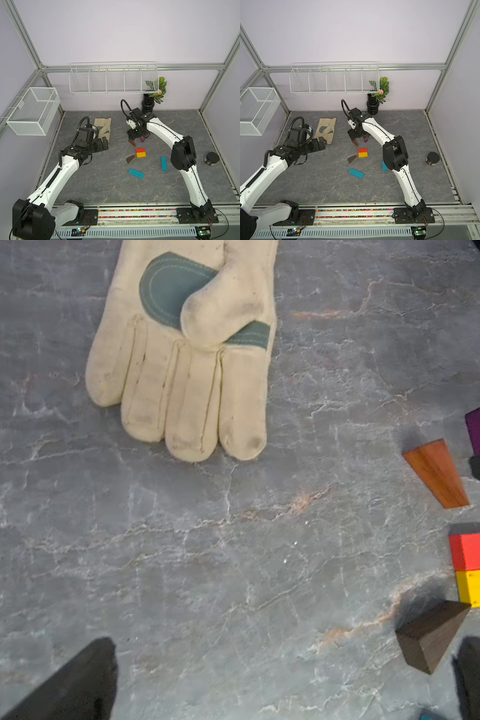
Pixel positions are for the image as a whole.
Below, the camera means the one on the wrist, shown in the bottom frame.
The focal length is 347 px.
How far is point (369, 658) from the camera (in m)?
0.276
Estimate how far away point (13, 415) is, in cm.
24.0
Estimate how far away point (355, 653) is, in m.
0.273
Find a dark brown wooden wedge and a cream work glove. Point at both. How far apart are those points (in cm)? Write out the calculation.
Dark brown wooden wedge: pixel (430, 637), depth ≈ 26.3 cm
Cream work glove: pixel (188, 318), depth ≈ 26.2 cm
Offset across the image ≈ 29.2 cm
Depth offset = 26.3 − 26.2 = 0.1 cm
Straight-line distance = √(offset across the image² + depth offset²) = √(29.2² + 0.1²) = 29.2 cm
